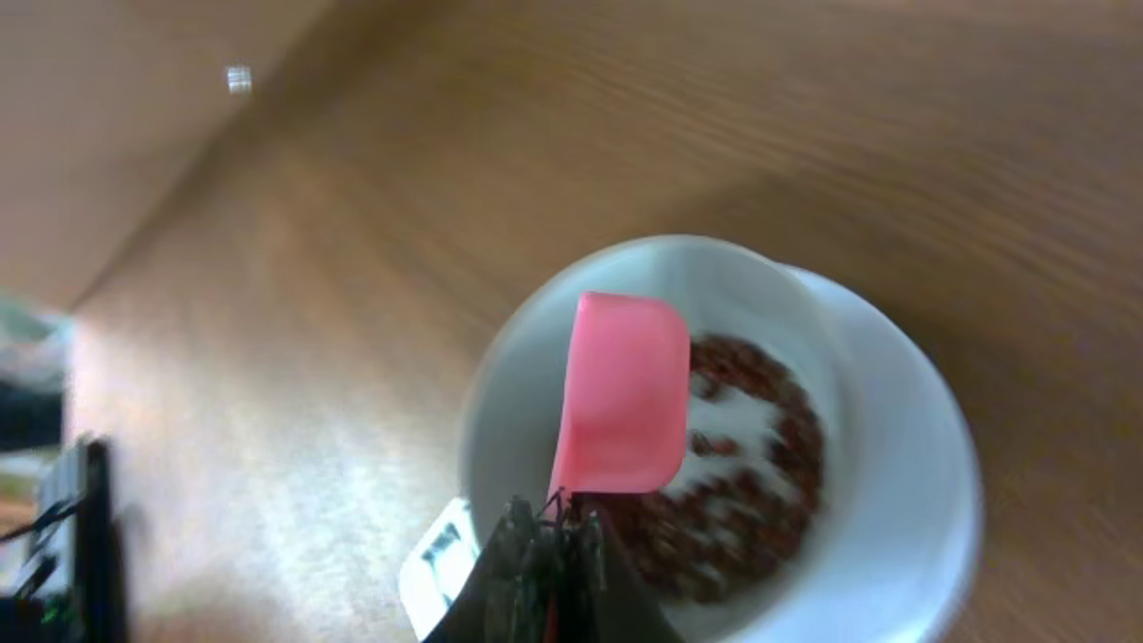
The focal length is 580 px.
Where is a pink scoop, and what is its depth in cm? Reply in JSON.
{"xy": [620, 449], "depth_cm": 10.1}
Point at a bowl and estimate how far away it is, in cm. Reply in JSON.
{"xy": [736, 295], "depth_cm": 19.0}
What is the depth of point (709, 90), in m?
0.333
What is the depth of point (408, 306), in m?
0.389
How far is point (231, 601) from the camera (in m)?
0.350
